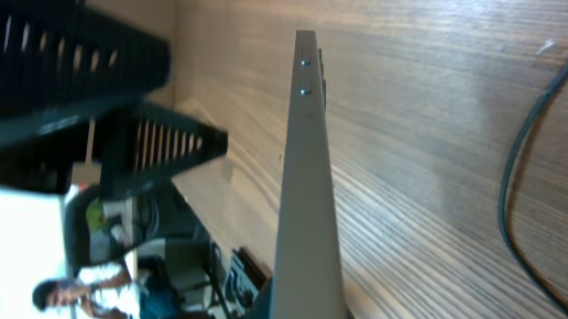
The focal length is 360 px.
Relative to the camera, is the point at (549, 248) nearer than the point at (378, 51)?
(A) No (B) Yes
(B) Yes
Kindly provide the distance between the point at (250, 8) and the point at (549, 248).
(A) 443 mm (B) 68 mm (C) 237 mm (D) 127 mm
(A) 443 mm
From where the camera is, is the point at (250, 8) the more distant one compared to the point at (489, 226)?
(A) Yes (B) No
(A) Yes
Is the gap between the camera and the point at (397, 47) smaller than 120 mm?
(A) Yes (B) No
(B) No
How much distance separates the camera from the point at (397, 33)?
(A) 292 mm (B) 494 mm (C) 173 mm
(A) 292 mm
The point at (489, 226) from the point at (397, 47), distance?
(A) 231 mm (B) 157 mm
(B) 157 mm
